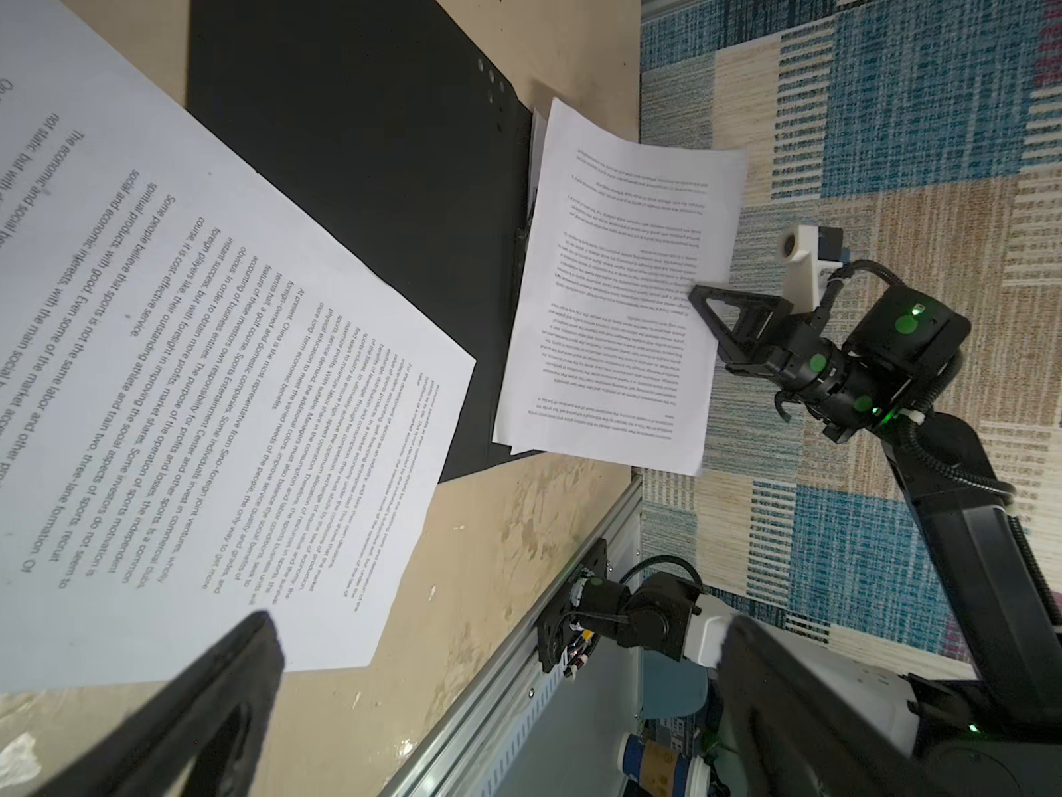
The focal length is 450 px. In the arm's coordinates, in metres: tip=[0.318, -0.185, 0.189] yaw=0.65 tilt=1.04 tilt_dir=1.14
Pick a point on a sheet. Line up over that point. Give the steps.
Sheet: pixel (609, 366)
Where the gripper would land: (163, 501)
Gap right in the picture ≈ 0.341 m
Gap up in the picture ≈ 0.051 m
Picture right, in the arm's axes = (cos(yaw), sin(yaw)) = (cos(0.65), sin(0.65)) = (0.796, 0.605)
Picture up, in the arm's axes = (-sin(yaw), cos(yaw)) = (-0.605, 0.796)
Move = gap right × picture right + gap up × picture up = 0.341 × (0.796, 0.605) + 0.051 × (-0.605, 0.796) = (0.241, 0.247) m
New position = tip + move = (0.318, -0.185) + (0.241, 0.247) = (0.559, 0.062) m
Length of the move = √(0.241² + 0.247²) = 0.345 m
Lined up already (within 0.02 m)? 0.345 ≥ 0.02, so no
